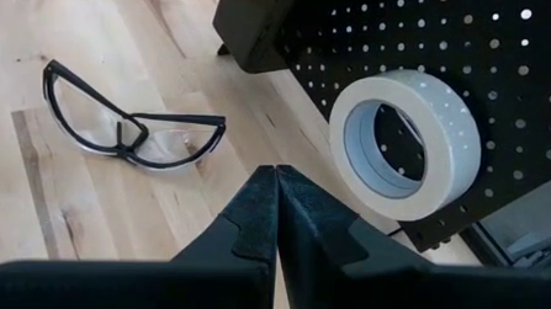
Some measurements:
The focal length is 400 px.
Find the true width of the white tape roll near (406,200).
around 0.115 m
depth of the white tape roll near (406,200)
around 0.302 m
